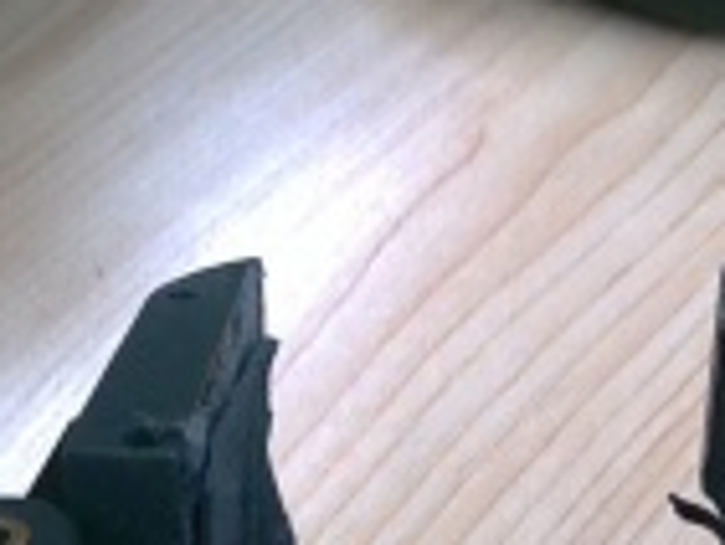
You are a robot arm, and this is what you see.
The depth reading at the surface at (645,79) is 273 millimetres.
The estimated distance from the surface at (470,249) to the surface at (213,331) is 145 millimetres.
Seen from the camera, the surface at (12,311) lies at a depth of 197 millimetres.
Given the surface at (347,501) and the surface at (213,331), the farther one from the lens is the surface at (347,501).
